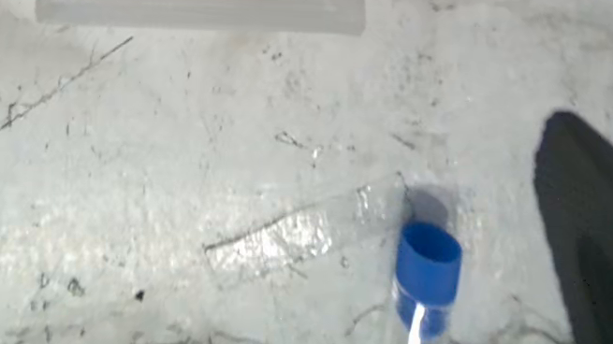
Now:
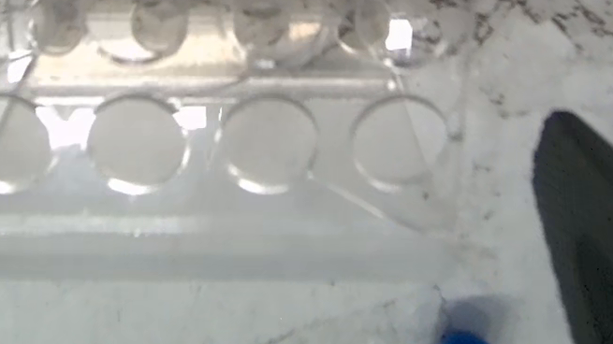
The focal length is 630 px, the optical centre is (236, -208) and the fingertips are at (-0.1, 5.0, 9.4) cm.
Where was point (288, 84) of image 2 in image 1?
out of view
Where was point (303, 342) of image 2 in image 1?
[294, 225]
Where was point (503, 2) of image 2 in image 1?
out of view
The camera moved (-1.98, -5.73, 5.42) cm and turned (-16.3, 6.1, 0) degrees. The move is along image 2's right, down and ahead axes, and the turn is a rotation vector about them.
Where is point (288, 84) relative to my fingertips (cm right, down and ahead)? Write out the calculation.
Match in image 1: out of view, so can't triangulate
Estimated depth ≈ 12.6 cm
Right of the camera ≈ 1.0 cm
Down from the camera ≈ 5.5 cm
Offset = (right, down, depth) − fingertips = (1.0, 5.5, 12.6) − (-0.1, 5.0, 9.4) = (1.1, 0.5, 3.2) cm
Between the fingers? no
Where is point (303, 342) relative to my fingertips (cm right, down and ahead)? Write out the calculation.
Match in image 1: (294, 225)
Lens distortion: small
Corrected for the turn = (294, 225) rotated by (16.3, -6.1, 0) degrees = (223, -2)
Parallax in y = -2 − 342 = -344 px
Pixels from centre = -2 − (-208) = 206 px
Depth = (focal length × move down − pixels from centre × move ahead) / parallax = (630 × (-5.73) − 206 × 5.42) / (-344) = (-3609.9 − 1116.52) / (-344) = -4726.42 / (-344) = 13.7 cm
Right of the camera ≈ 1.5 cm
Down from the camera ≈ 11.2 cm
Offset = (right, down, depth) − fingertips = (1.5, 11.2, 13.7) − (-0.1, 5.0, 9.4) = (1.6, 6.2, 4.3) cm
Between the fingers? no
